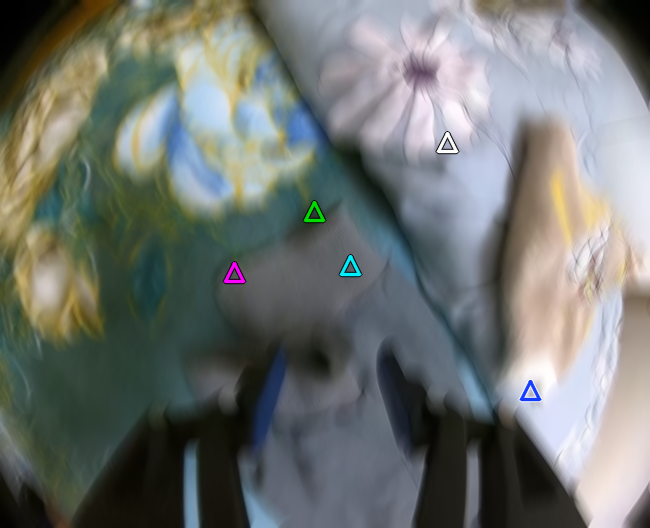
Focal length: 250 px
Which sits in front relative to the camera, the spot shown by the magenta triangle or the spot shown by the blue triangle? spot shown by the magenta triangle
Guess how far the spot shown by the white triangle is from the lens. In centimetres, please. 13.8
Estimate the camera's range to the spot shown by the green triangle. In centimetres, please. 17.6
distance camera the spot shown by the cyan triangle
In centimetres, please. 16.3
